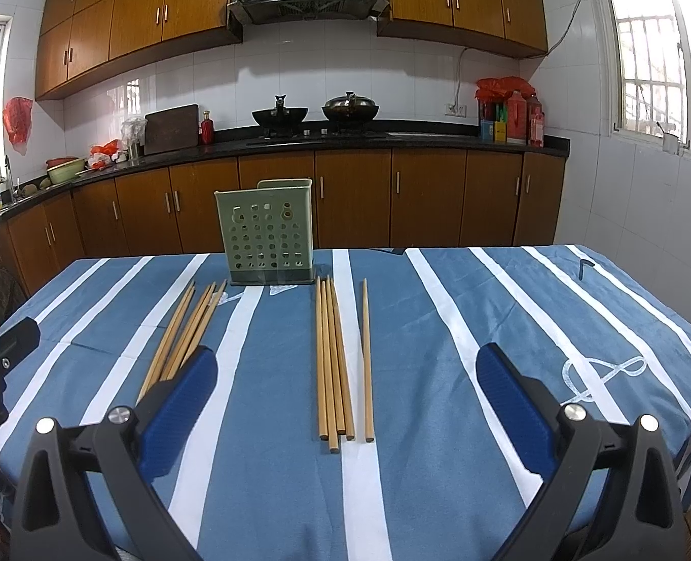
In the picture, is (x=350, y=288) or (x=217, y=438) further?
(x=350, y=288)

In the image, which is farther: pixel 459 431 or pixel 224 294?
pixel 224 294

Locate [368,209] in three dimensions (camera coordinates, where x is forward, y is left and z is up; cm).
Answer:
(157.8, -11.8, 36.8)

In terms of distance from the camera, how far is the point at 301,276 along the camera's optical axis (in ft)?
1.51

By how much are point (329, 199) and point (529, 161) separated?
120.0 centimetres

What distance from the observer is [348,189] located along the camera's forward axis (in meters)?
1.52

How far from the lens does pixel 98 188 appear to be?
1.32 metres

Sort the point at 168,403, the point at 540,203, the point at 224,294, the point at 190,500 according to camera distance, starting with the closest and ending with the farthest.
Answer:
1. the point at 168,403
2. the point at 190,500
3. the point at 224,294
4. the point at 540,203

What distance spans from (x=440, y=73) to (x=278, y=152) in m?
1.32

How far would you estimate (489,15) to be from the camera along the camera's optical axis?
1.23 meters

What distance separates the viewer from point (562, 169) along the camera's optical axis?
1.55 m

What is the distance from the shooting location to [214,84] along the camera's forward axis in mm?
1636

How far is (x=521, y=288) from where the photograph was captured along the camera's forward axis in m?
0.44

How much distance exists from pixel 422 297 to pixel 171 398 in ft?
1.26

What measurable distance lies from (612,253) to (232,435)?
75.29 inches

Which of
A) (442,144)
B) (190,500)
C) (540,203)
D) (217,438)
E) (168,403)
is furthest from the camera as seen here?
(540,203)

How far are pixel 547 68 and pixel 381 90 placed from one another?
1224 millimetres

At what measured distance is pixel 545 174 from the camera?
5.086 ft

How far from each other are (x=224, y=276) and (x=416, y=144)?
129.6cm

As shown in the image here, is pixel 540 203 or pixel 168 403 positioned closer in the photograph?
pixel 168 403

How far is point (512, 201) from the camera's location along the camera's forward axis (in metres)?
1.62

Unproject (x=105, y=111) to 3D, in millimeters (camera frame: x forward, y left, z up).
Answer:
(1567, 1834, 1239)

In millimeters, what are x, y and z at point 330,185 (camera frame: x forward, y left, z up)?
(1501, 74, 471)
